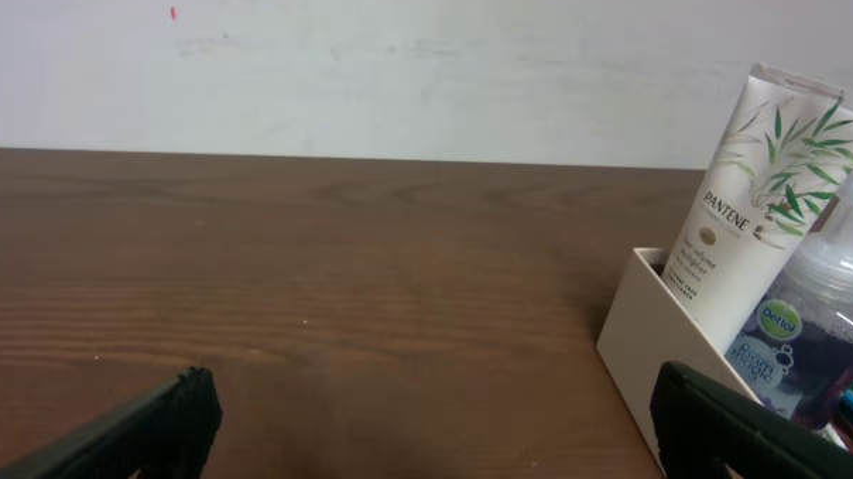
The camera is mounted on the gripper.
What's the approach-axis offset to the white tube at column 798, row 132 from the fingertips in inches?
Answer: 5.5in.
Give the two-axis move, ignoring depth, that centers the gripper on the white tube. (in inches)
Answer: 6.9in to the right / 0.7in up.
